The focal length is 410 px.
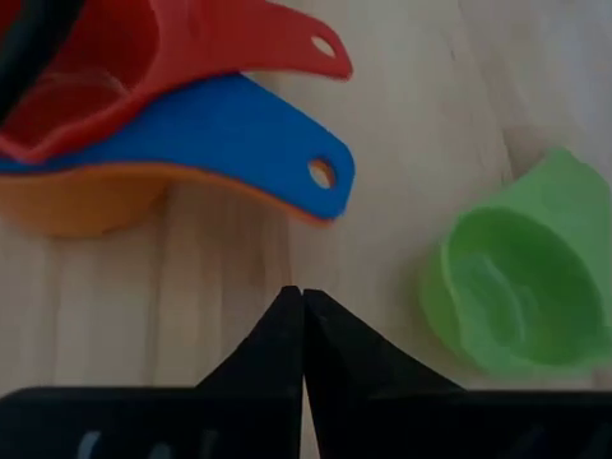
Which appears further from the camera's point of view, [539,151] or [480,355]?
[539,151]

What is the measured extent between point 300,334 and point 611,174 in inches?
8.27

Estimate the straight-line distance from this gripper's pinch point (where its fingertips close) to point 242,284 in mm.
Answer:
51

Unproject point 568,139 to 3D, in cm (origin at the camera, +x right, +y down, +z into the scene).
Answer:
(13.1, -4.5, 21.9)

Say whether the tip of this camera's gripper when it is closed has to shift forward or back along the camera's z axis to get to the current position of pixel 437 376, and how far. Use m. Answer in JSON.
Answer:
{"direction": "back", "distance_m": 0.046}

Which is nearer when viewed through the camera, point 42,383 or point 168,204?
point 42,383

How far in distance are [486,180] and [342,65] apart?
97mm

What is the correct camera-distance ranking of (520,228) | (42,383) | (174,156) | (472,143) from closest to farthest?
(174,156), (42,383), (520,228), (472,143)

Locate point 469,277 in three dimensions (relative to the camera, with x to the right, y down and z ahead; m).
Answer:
(0.061, 0.018, 0.161)

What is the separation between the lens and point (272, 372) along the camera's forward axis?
0.199 ft

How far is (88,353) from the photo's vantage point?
5.25 inches

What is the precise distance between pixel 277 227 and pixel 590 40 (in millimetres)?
227

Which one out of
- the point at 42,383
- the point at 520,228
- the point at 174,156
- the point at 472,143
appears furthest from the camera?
the point at 472,143

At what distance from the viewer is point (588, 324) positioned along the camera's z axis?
0.464 ft

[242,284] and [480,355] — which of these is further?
[242,284]

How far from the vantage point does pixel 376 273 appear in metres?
0.17

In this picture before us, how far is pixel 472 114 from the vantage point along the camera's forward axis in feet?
0.70

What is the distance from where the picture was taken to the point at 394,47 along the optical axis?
0.730 ft

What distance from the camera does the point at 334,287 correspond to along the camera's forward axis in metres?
0.16

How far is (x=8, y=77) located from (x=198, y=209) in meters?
0.10

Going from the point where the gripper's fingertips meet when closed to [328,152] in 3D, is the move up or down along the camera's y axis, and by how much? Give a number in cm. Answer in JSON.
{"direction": "up", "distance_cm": 4.4}

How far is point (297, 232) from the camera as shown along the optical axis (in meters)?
0.17

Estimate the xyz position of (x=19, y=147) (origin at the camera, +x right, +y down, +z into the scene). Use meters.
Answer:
(-0.069, -0.020, 0.094)

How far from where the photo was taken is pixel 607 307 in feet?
0.47

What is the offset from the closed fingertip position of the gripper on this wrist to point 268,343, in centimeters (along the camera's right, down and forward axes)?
(-0.6, -0.1, -4.0)

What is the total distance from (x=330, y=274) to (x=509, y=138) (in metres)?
0.12

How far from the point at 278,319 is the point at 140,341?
0.263 feet
